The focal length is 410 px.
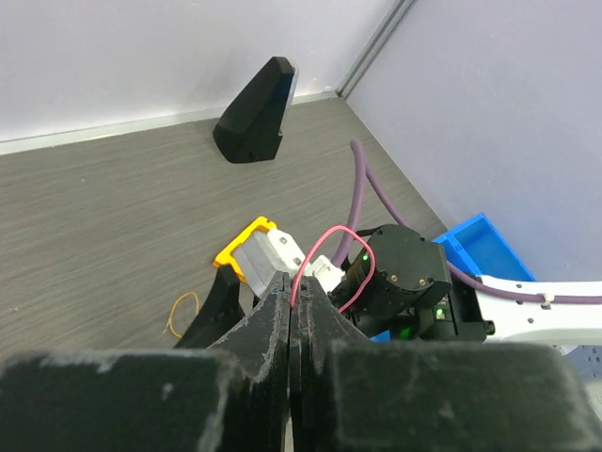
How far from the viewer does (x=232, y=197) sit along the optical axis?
2.381ft

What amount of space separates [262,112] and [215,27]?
0.505ft

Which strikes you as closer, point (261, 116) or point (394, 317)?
point (394, 317)

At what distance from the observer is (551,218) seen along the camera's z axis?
0.845 metres

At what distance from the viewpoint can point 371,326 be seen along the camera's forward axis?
343 millimetres

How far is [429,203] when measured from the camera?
3.265 ft

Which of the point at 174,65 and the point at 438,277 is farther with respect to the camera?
the point at 174,65

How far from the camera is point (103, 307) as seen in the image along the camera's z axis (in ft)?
1.744

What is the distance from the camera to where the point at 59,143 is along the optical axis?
63.1cm

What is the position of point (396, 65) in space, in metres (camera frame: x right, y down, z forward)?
(0.230, -0.386, 0.973)

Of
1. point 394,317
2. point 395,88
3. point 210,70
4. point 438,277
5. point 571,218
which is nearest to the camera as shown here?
point 438,277

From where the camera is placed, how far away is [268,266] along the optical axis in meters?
0.259

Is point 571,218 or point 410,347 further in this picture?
point 571,218

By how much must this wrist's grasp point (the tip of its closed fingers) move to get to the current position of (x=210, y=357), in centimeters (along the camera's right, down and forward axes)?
(-0.5, -0.8, -11.6)

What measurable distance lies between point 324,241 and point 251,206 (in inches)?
5.99

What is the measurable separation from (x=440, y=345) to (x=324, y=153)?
893mm

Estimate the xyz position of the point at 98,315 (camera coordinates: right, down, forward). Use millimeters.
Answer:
(-261, 116, 523)

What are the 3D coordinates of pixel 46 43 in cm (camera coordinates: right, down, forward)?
(-32.8, -23.5, 52.1)

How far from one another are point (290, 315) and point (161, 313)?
50.7cm

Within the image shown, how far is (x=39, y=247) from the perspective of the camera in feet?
1.757

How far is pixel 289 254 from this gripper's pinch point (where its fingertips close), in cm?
11.2

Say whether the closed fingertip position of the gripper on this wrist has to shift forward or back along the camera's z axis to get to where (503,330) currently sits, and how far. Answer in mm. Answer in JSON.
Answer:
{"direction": "forward", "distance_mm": 199}

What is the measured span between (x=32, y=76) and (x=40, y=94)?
3.4 centimetres

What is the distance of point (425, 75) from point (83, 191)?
753 millimetres

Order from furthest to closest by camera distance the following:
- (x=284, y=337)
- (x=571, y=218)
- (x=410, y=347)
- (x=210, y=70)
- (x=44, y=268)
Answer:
(x=571, y=218) → (x=210, y=70) → (x=44, y=268) → (x=284, y=337) → (x=410, y=347)

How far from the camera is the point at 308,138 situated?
91.5cm

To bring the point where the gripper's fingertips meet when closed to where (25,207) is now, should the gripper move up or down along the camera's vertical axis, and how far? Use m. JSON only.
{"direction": "up", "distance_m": 0.044}
